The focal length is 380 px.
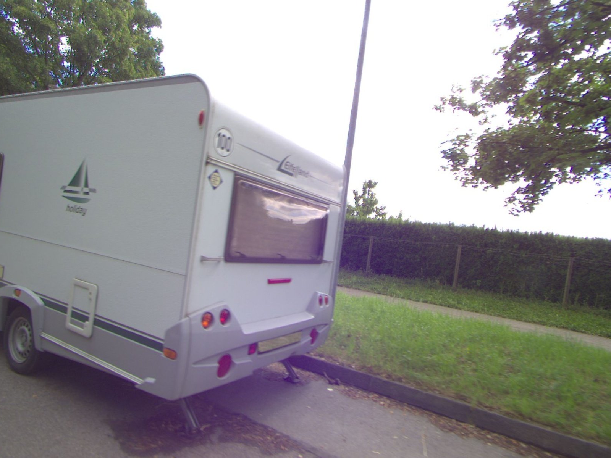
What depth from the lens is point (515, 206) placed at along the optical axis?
7508mm

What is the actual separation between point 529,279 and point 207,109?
12716 millimetres

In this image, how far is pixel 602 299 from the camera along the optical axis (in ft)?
36.6

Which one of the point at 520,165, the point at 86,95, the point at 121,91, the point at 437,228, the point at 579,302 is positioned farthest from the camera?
the point at 437,228

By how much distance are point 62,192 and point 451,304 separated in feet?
36.4

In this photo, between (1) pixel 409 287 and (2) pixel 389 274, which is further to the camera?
(2) pixel 389 274

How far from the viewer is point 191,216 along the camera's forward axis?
2.43 m

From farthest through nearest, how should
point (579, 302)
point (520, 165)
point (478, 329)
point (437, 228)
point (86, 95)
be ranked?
point (437, 228) > point (579, 302) > point (478, 329) > point (520, 165) > point (86, 95)

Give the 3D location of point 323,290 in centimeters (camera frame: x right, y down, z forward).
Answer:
(19, 63, 395)

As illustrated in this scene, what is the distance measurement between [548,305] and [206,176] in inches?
489

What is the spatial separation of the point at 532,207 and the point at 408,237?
22.9 ft

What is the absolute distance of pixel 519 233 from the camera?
12397 mm

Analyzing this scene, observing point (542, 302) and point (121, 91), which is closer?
point (121, 91)

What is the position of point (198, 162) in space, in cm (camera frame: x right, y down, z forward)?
(-69, -41, 245)

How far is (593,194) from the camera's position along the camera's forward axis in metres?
4.14

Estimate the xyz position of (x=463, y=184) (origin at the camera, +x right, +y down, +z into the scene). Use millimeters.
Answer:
(2940, -787, 6942)

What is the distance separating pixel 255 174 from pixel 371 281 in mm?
11662

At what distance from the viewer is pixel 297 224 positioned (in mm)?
3539

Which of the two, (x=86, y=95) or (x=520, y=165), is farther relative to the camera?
(x=520, y=165)

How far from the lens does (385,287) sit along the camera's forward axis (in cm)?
1330

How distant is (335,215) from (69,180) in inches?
96.4

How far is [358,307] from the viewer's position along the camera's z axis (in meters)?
6.64

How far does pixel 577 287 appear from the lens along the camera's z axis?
37.5 ft
